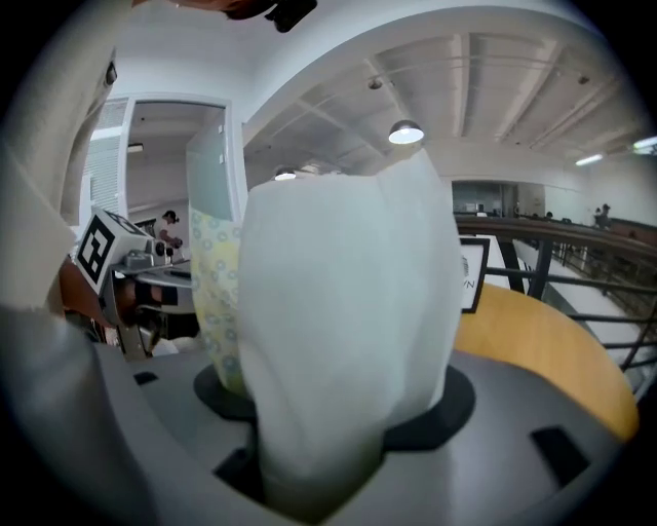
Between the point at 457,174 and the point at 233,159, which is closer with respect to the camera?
the point at 233,159

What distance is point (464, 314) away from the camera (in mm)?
332

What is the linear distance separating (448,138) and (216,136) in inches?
232.79

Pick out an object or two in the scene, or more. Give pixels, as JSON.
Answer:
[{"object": "packet", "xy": [349, 330]}, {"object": "table", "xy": [554, 353]}]

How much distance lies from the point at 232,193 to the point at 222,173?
0.848ft

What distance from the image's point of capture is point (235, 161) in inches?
46.76

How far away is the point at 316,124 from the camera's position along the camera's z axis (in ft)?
9.49

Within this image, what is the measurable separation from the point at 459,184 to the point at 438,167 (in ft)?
2.87

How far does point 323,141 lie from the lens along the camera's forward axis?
12.001ft

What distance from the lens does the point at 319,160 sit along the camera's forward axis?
4387 mm

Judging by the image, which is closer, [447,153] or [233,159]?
[233,159]

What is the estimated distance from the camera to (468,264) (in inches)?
11.89

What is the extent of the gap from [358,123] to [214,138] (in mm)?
3483

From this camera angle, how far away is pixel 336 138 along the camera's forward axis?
3588 mm

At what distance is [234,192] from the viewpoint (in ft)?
4.08

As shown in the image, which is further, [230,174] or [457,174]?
[457,174]

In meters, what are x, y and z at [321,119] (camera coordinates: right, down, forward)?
(-0.162, -3.196, 2.744)

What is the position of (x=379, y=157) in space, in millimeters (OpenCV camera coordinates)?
(1803, -3750, 4796)
